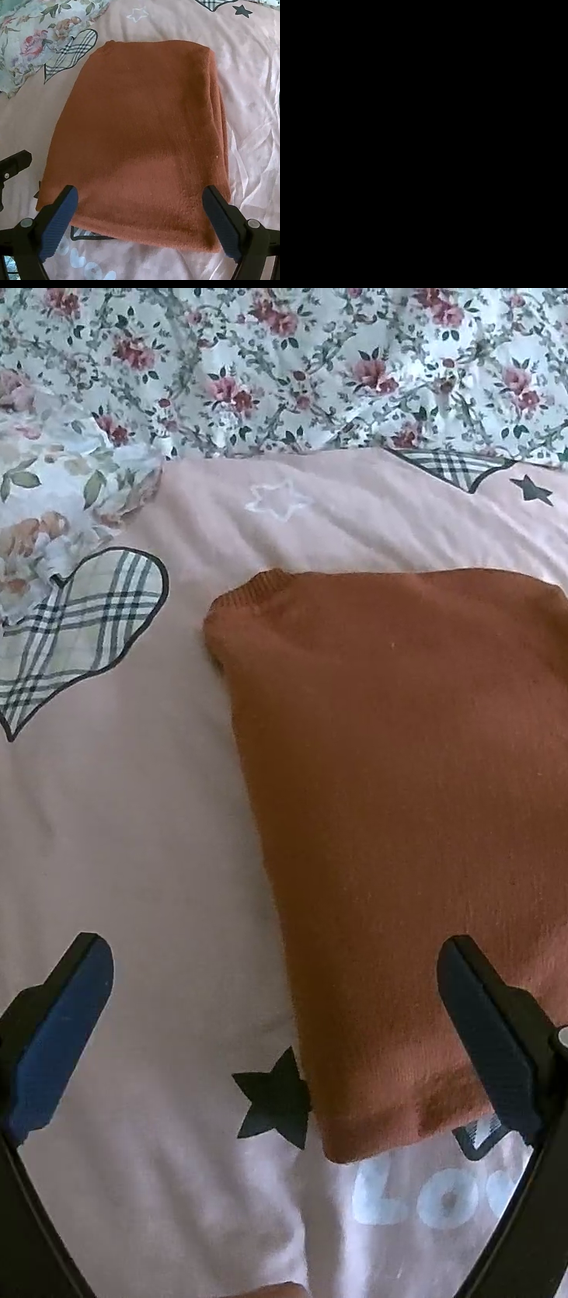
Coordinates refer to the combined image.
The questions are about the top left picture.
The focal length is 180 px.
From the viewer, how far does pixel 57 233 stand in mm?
76

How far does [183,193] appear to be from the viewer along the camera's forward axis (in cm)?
17.4

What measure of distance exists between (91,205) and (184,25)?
372mm

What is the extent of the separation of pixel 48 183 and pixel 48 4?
0.54 metres

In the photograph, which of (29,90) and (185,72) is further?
(29,90)

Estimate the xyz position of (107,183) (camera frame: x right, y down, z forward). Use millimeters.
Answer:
(-37, 50, 198)

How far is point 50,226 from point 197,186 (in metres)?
0.14

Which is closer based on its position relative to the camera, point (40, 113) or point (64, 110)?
point (64, 110)

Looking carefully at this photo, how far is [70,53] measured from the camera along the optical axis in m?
0.42

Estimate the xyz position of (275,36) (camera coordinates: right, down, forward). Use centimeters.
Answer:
(27.4, -21.2, 23.2)

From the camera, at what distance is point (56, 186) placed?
0.21 metres

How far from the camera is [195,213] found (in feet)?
0.54

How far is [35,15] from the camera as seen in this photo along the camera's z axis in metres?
0.38

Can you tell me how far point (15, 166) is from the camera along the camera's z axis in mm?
124

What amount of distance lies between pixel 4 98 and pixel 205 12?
2.013 ft

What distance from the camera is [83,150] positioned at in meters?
0.22
